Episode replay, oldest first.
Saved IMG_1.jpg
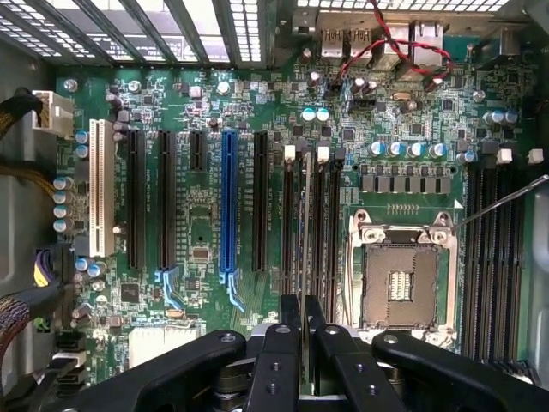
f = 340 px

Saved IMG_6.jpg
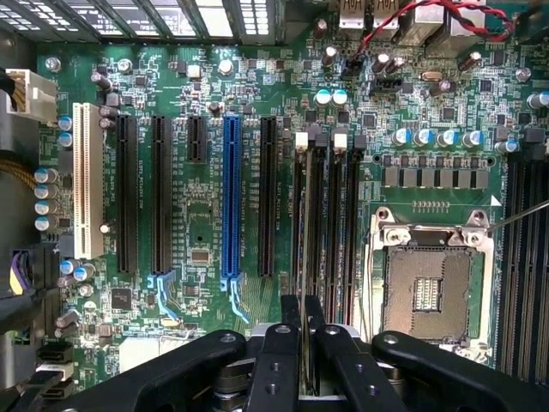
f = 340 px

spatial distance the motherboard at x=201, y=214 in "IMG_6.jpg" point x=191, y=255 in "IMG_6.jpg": 2.5 centimeters
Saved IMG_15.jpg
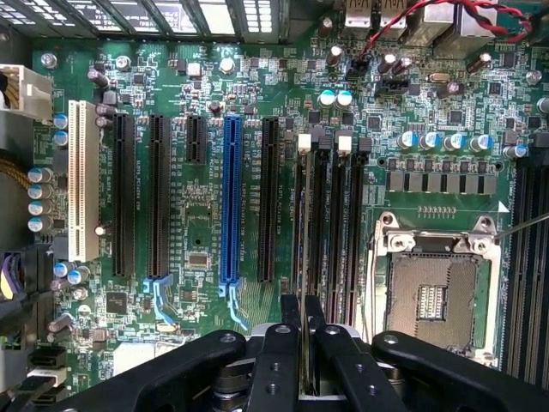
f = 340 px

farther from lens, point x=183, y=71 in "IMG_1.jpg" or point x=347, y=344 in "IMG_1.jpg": point x=183, y=71 in "IMG_1.jpg"
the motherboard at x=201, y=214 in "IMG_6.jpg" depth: 20.0 centimeters
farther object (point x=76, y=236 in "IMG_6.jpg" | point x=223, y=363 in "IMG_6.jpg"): point x=76, y=236 in "IMG_6.jpg"
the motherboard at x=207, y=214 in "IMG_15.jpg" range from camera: 19.4 centimeters
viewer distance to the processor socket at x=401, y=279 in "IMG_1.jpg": 22.9 centimeters
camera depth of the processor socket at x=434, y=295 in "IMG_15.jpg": 19.3 centimeters
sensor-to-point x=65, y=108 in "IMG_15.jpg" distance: 19.0 centimeters
